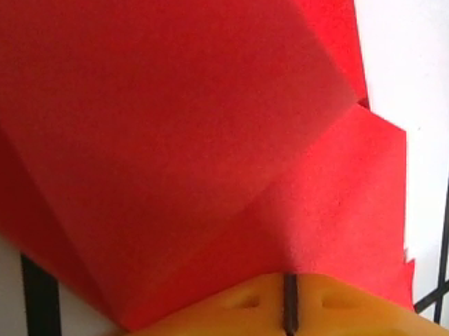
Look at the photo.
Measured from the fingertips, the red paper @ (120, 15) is 5.8 centimeters away.
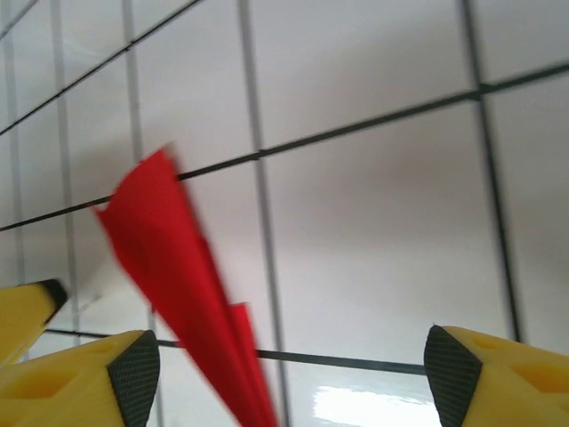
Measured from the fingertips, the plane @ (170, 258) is 13.8 centimeters away.
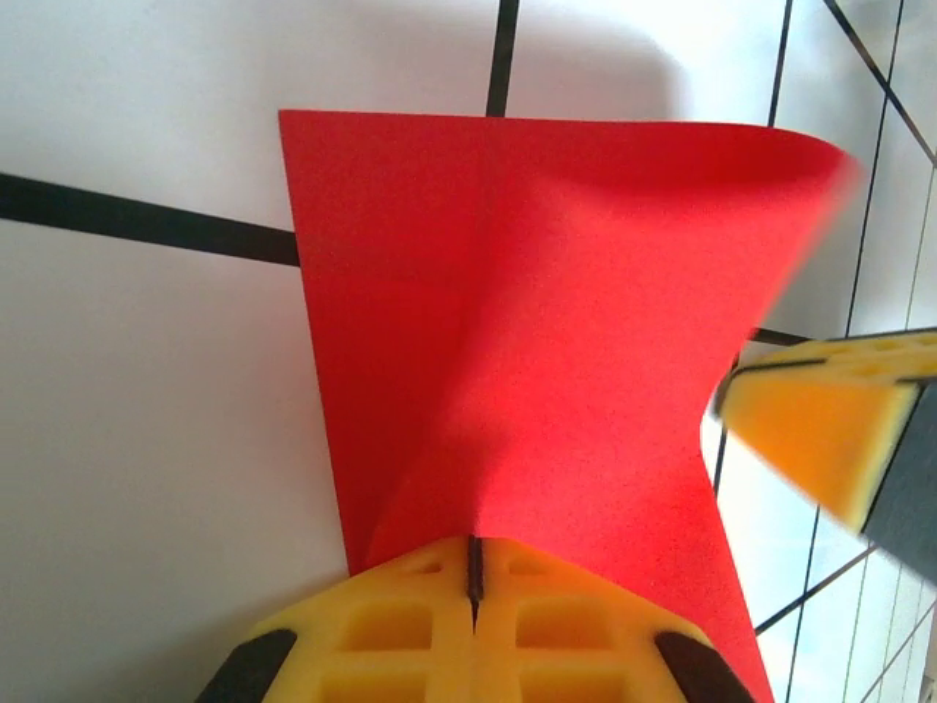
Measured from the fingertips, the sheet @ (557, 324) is 4.2 centimeters away.
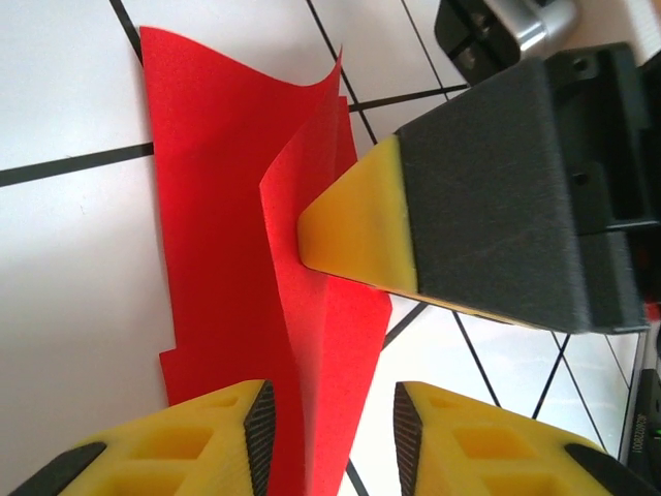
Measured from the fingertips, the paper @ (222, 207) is 7.3 centimeters away.
